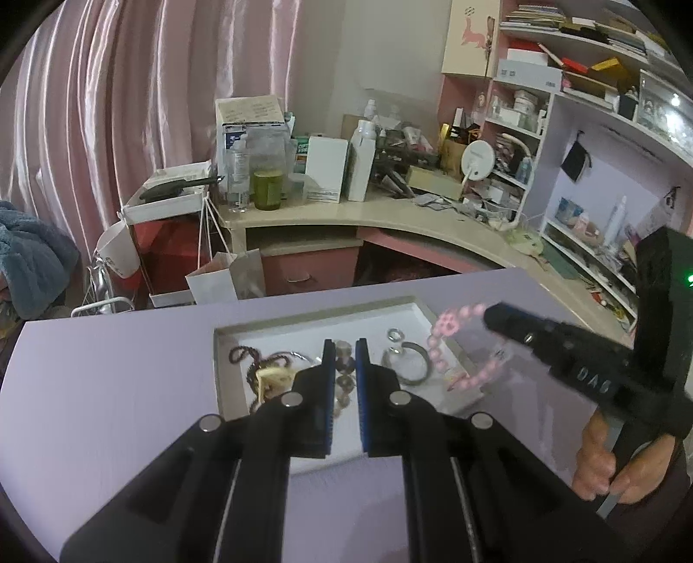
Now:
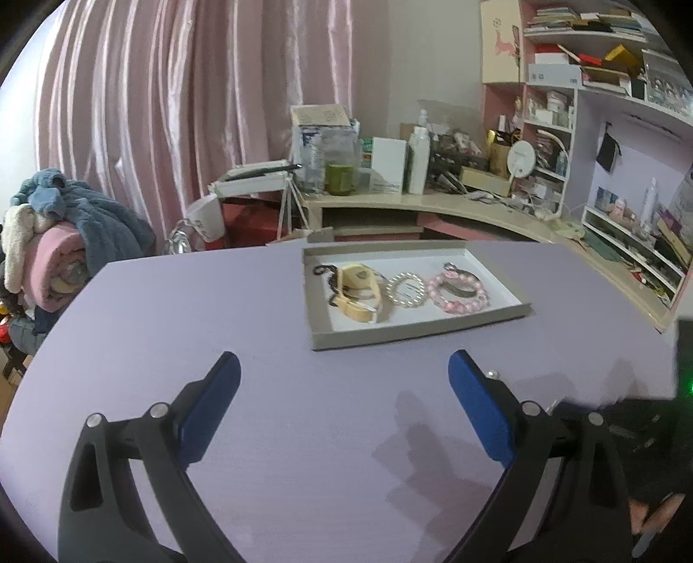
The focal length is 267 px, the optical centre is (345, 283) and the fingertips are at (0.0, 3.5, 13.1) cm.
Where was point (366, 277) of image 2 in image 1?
[291, 380]
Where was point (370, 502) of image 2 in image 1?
out of view
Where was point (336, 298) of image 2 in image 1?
[256, 405]
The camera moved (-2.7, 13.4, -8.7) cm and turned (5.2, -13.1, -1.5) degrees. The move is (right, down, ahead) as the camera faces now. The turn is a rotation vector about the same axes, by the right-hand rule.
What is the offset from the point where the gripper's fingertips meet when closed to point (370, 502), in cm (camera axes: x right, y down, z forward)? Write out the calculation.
In image 1: out of view, so can't triangulate
Depth ~ 14.4 cm
Right of the camera ~ 1.9 cm
Down from the camera ~ 15.9 cm
Offset = (right, down, depth) - fingertips = (1.9, 15.9, 14.4) - (0.0, 3.5, 13.1) = (1.9, 12.4, 1.3) cm
Is that point where the fingertips would close? no
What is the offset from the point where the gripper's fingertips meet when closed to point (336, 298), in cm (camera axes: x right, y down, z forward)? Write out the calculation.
In image 1: (256, 405)
Lens distortion: too large to triangulate
Depth ~ 31.8 cm
Right of the camera = (x - centre x) * depth / focal length = (336 - 345) * 31.8 / 267 = -1.1 cm
Down from the camera = (y - centre y) * depth / focal length = (298 - 283) * 31.8 / 267 = 1.8 cm
Offset = (right, down, depth) - fingertips = (-1.1, 1.8, 31.8) - (0.0, 3.5, 13.1) = (-1.1, -1.7, 18.7) cm
Is that point where the fingertips would close? no
